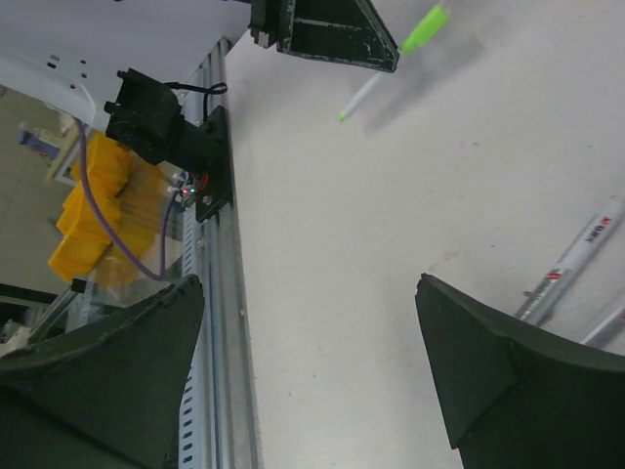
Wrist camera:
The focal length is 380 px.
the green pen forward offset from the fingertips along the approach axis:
19.1 centimetres
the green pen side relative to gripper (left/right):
right
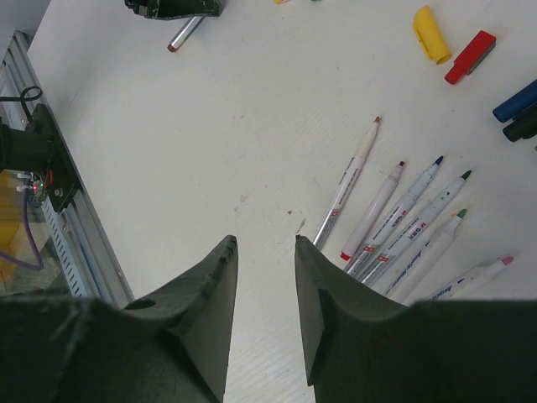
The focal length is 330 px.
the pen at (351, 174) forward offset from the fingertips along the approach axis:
10.1 centimetres
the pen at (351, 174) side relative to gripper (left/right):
right
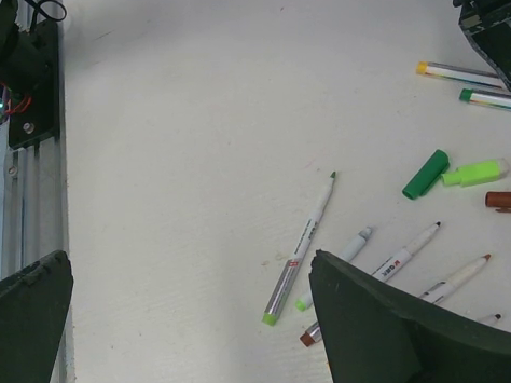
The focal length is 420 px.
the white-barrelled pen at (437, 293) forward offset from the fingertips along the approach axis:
5.5 centimetres
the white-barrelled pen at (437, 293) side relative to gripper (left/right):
right
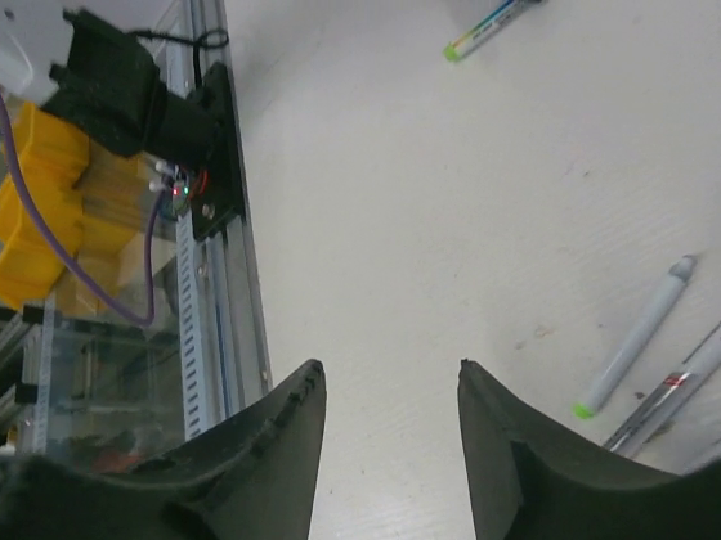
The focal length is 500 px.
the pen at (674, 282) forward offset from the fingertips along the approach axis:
6.2 centimetres
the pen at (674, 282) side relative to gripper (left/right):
right
